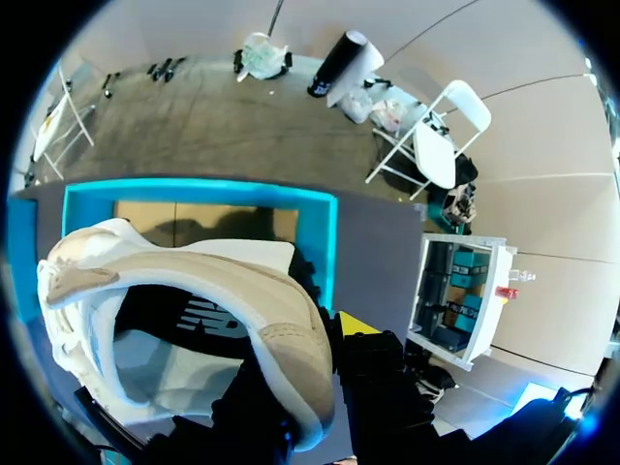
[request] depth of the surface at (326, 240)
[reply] 0.227 m.
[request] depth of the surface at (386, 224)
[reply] 0.431 m.
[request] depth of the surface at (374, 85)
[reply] 1.313 m.
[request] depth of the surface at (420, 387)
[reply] 1.012 m.
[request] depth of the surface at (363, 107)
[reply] 1.120 m.
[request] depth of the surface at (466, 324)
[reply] 0.957 m.
